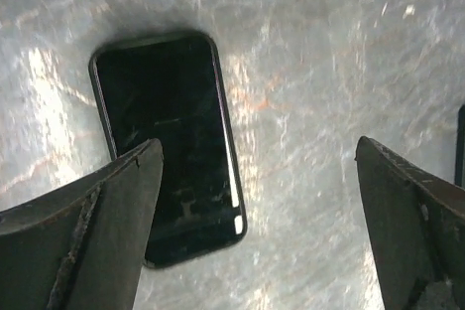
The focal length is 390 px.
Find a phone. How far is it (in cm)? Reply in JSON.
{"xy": [157, 84], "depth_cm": 23.2}
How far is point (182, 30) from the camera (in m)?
0.241
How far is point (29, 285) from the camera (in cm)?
6.5
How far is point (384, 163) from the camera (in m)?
0.115
